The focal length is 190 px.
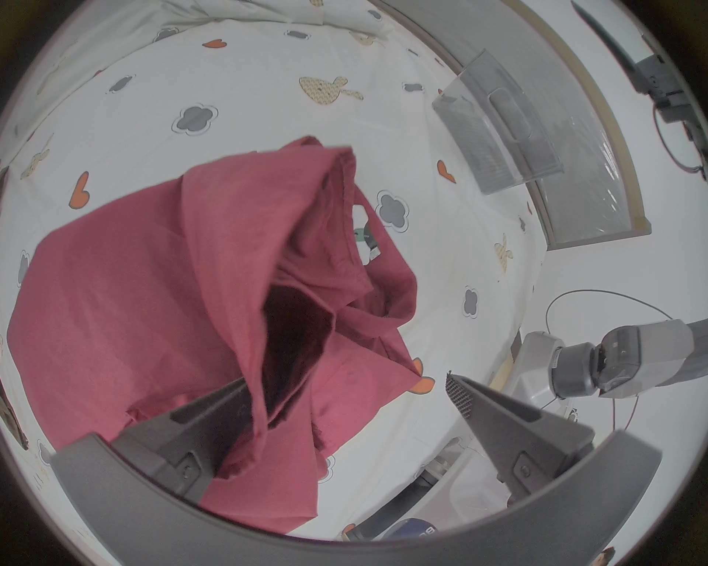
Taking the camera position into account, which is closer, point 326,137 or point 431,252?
point 326,137

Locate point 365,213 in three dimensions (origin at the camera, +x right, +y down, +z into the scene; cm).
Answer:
(0.9, -5.7, 14.8)

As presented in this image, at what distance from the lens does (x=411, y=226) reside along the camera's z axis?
205 millimetres

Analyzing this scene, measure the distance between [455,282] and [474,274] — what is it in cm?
5.1

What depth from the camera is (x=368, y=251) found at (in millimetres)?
151

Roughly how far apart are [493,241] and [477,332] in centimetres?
16.9

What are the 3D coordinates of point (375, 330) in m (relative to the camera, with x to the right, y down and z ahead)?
(0.015, 0.032, 0.128)

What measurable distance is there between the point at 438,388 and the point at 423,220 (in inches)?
8.23

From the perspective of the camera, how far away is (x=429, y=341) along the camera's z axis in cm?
20.6

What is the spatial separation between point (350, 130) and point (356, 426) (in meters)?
0.299

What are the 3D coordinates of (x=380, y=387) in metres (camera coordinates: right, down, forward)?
(0.020, 0.080, 0.136)

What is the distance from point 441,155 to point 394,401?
0.347 m

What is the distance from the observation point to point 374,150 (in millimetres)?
193

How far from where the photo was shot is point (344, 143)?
0.178 meters

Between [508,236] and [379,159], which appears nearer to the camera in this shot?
[379,159]

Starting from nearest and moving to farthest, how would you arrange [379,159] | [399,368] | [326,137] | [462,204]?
1. [399,368]
2. [326,137]
3. [379,159]
4. [462,204]

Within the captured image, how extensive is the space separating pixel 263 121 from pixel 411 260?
8.36 inches

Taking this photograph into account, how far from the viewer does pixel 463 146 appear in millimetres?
272

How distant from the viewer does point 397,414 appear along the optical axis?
0.598ft

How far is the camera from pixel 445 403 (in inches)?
8.50

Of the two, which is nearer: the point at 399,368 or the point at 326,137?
the point at 399,368

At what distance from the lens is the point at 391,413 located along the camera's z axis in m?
0.179

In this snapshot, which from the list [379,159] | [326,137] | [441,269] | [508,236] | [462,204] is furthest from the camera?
[508,236]
